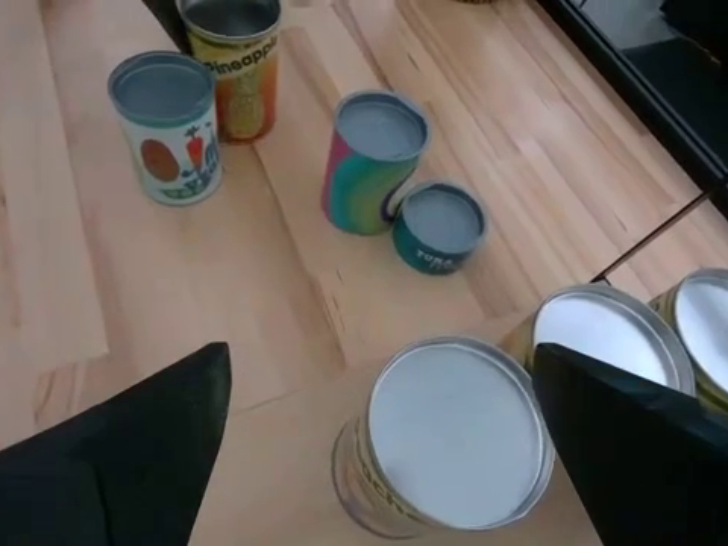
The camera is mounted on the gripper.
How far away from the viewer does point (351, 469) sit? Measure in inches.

Close to 9.9 inches.

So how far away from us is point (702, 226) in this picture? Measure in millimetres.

Roughly 458 millimetres from the viewpoint.

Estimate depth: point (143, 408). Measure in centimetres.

I'd estimate 7.1 centimetres.

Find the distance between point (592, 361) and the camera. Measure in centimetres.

It's about 9.6 centimetres away.

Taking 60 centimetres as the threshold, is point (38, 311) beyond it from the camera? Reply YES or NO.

NO

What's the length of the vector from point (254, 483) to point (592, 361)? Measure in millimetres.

That's roughly 194 millimetres.

